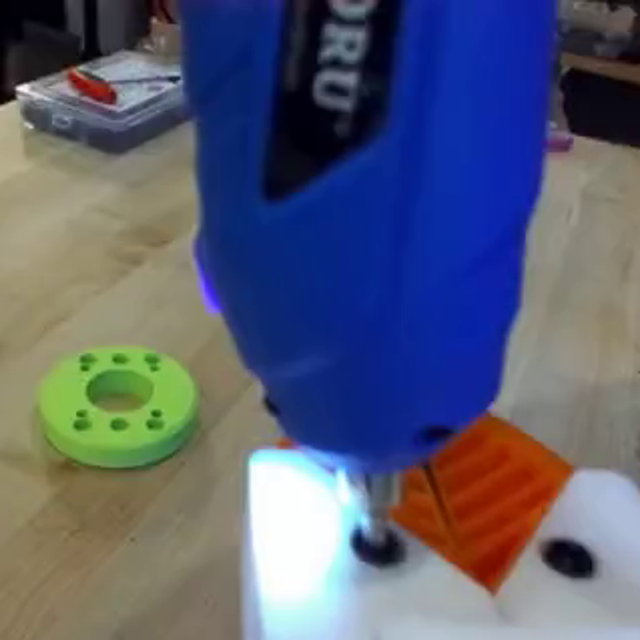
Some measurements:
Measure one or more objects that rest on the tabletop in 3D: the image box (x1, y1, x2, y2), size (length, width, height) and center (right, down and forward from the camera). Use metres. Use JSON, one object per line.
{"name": "green plastic ring", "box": [38, 347, 199, 469], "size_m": [0.085, 0.081, 0.020], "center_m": [-0.112, 0.051, 0.398]}

